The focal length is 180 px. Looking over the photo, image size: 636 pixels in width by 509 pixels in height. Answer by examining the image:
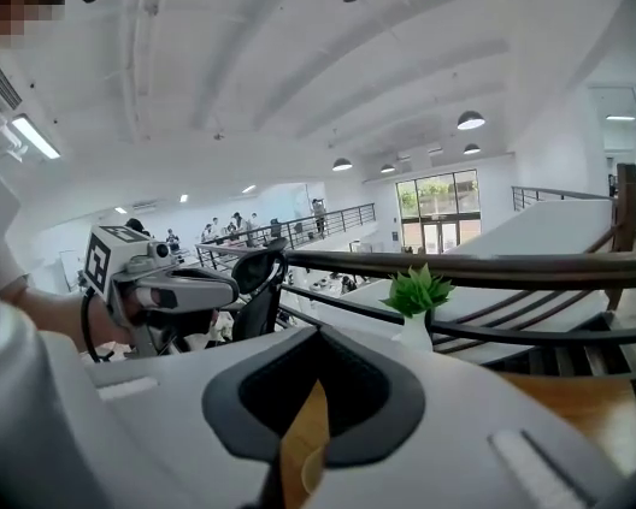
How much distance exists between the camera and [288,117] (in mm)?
3761

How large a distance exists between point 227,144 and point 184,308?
17.674ft

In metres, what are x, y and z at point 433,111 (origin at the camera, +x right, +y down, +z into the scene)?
(3.145, -3.825, 3.570)

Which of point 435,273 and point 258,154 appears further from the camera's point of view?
point 258,154

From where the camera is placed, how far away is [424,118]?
3.974 metres

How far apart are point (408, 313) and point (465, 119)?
149.14 inches

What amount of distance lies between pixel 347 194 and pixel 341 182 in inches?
19.98

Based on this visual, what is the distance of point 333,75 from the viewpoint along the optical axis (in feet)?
8.287

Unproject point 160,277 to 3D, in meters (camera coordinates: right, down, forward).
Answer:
(-0.158, 0.026, 0.152)

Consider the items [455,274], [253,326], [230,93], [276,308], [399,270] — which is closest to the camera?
[455,274]

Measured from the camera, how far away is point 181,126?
9.520ft

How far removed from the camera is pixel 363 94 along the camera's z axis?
3.130 m

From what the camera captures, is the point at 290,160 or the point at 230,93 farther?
the point at 290,160

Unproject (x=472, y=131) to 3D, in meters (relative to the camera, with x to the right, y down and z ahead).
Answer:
(5.080, -3.888, 4.056)

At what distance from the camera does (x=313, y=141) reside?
5162 mm

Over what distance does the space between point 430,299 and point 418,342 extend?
0.465 ft

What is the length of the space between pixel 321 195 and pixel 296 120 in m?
2.684

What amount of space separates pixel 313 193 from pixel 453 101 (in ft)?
16.632

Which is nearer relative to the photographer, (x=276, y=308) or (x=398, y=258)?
(x=398, y=258)

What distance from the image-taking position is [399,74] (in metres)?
2.428

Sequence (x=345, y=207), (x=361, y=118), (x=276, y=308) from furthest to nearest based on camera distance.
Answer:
(x=345, y=207) → (x=361, y=118) → (x=276, y=308)

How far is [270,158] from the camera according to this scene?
485.3cm

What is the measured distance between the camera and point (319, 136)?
487.5 centimetres
